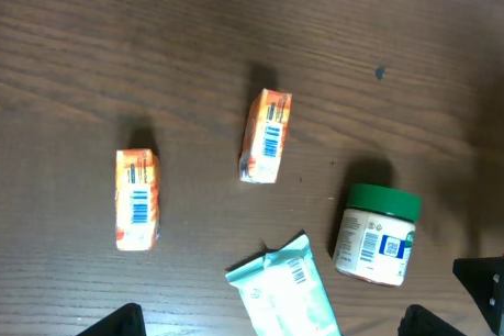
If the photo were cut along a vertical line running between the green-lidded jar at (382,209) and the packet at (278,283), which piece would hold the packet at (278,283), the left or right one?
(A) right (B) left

(B) left

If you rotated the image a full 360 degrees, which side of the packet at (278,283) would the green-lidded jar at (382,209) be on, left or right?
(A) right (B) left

(A) right

